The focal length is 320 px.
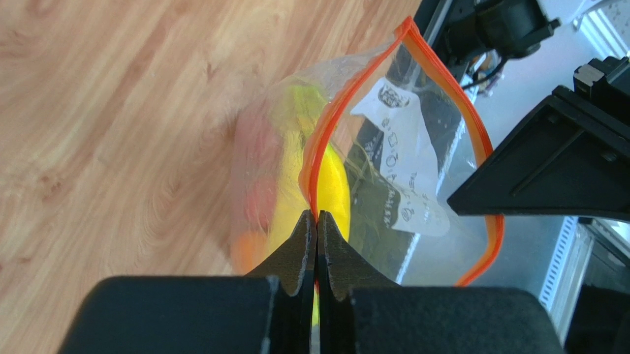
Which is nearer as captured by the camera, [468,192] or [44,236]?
[468,192]

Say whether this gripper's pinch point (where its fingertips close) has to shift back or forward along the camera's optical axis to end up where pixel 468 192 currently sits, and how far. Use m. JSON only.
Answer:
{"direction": "forward", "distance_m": 0.050}

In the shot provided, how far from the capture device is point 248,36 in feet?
1.26

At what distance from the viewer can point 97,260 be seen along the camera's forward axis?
32.3cm

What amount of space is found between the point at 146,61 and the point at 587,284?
101.5 centimetres

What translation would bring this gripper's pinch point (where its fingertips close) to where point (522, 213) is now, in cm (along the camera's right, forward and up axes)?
(11.6, 3.0, 0.0)

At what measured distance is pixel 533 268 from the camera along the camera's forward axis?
607 mm

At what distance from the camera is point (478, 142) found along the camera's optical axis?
0.559ft

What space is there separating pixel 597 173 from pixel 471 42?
37.7cm

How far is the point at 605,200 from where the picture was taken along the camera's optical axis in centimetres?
15.4

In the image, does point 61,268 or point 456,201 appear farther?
point 61,268

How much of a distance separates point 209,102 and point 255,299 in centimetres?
36.9

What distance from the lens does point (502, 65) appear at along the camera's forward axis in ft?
1.74

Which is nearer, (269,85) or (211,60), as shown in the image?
(211,60)

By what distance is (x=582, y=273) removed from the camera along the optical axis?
67.2 cm

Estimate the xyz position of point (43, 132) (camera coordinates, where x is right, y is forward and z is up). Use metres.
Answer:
(-0.266, 0.304, 0.046)

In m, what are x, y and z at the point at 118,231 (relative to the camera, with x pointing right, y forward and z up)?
(-0.210, 0.331, -0.054)

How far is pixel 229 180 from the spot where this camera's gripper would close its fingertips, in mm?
252

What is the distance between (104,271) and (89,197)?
0.08m

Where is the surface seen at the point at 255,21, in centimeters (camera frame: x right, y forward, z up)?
(-7.8, 38.7, 19.3)

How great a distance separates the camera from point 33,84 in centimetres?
30.0

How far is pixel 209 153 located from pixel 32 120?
16.3 cm

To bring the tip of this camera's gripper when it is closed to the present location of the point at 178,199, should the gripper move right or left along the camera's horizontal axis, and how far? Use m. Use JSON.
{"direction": "left", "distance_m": 0.156}

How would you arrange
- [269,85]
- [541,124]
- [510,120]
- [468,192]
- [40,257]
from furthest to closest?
[510,120], [269,85], [40,257], [468,192], [541,124]

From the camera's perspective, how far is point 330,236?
111mm

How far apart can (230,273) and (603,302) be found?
931 millimetres

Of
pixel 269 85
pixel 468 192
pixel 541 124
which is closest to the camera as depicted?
pixel 541 124
